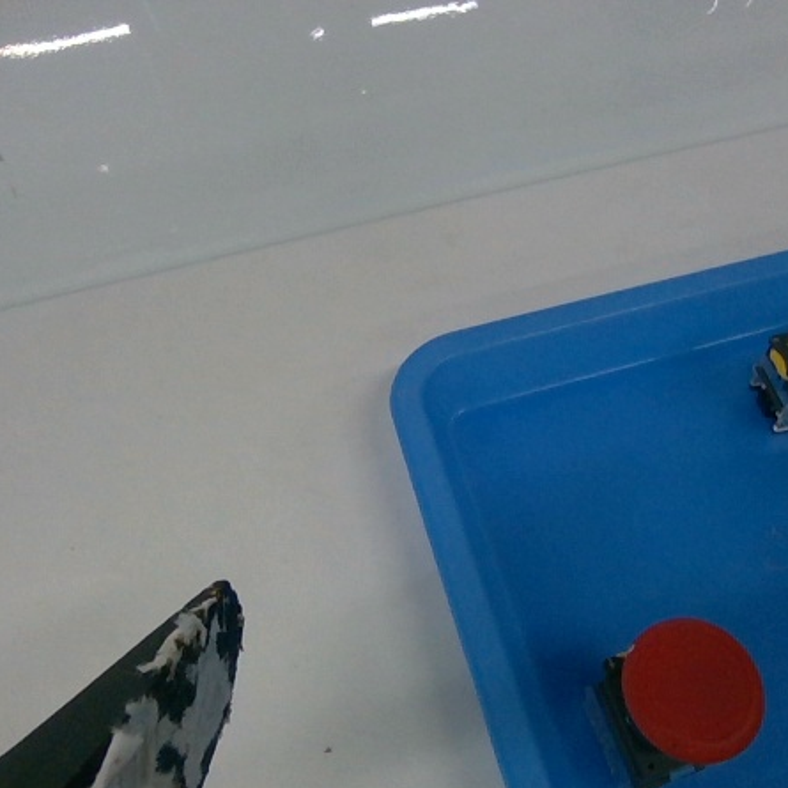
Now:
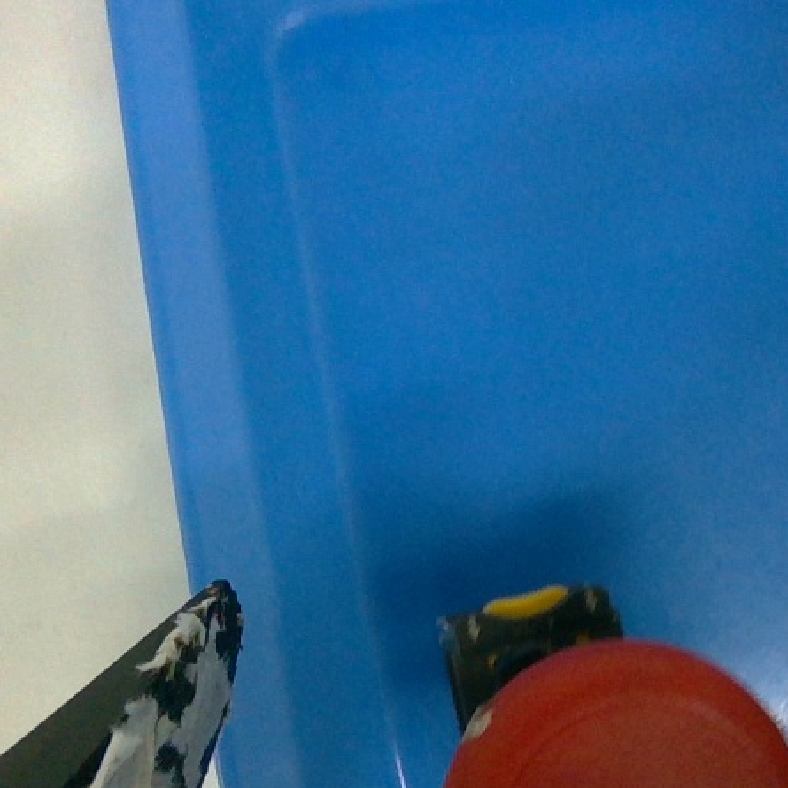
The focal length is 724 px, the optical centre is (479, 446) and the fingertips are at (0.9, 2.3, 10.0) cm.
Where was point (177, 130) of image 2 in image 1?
[429, 457]
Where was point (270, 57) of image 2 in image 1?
[450, 431]
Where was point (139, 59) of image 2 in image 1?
[407, 430]
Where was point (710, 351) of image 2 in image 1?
[695, 544]
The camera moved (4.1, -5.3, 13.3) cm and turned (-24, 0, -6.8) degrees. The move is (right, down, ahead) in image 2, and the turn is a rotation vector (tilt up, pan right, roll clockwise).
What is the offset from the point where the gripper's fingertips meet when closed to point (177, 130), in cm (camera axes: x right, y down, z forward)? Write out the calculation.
In image 1: (429, 457)
Lens distortion: small
With the camera's turn undone = (429, 457) rotated by (24, 0, 6.8) degrees = (443, 131)
Shift in x = 443 - 177 = 266 px
Pixels from centre = 443 - 479 = -36 px
Depth = (focal length * move right - pixels from centre * move ahead) / shift = (724 * 4.1 - (-36) * 13.3) / 266 = (2968.4 - (-478.8)) / 266 = 3447.2 / 266 = 13.0 cm
Right of the camera = (x - centre x) * depth / focal length = (177 - 479) * 13.0 / 724 = -5.4 cm
Down from the camera = (y - centre y) * depth / focal length = (130 - 446) * 13.0 / 724 = -5.7 cm
From the fingertips = (right, down, depth) - fingertips = (-5.4, -5.7, 13.0) - (0.9, 2.3, 10.0) = (-6.3, -8.0, 3.0) cm
Would closing now pinch that exact spot? no
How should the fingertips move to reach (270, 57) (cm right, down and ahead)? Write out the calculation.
In image 1: (450, 431)
Lens distortion: small
With the camera's turn undone = (450, 431) rotated by (24, 0, 6.8) degrees = (469, 102)
Shift in x = 469 - 270 = 199 px
Pixels from centre = 469 - 479 = -10 px
Depth = (focal length * move right - pixels from centre * move ahead) / shift = (724 * 4.1 - (-10) * 13.3) / 199 = (2968.4 - (-133)) / 199 = 3101.4 / 199 = 15.6 cm
Right of the camera = (x - centre x) * depth / focal length = (270 - 479) * 15.6 / 724 = -4.5 cm
Down from the camera = (y - centre y) * depth / focal length = (57 - 446) * 15.6 / 724 = -8.4 cm
From the fingertips = (right, down, depth) - fingertips = (-4.5, -8.4, 15.6) - (0.9, 2.3, 10.0) = (-5.4, -10.7, 5.6) cm
Would closing now pinch that exact spot? no
